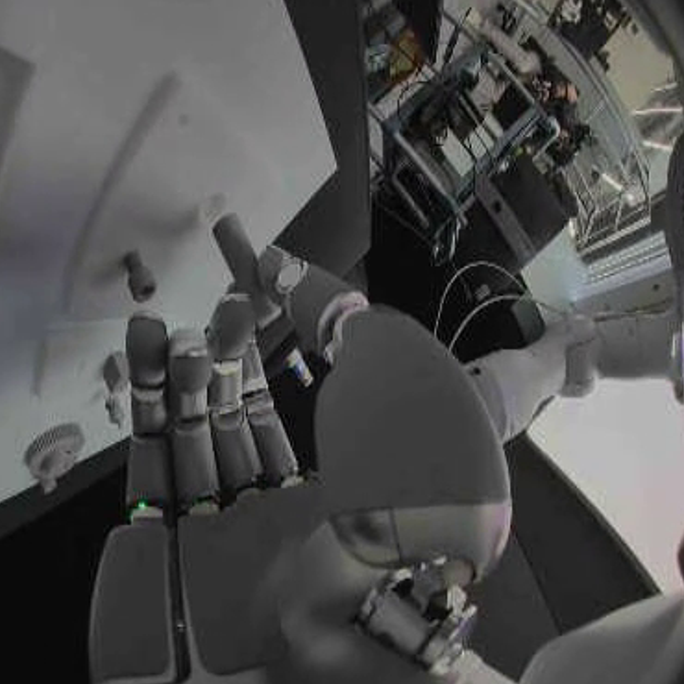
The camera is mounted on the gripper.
The estimated depth of pixel (172,185) from the camera is 8.9 centimeters.
The distance between the camera and pixel (320,254) comes out to 36.6 centimeters.
Seen from the camera, of pixel (400,237) and pixel (176,104) the further one is pixel (400,237).
The photo places pixel (137,178) at a depth of 7.0 centimeters.
Pixel (494,211) appears at a camera distance of 85.2 centimeters.
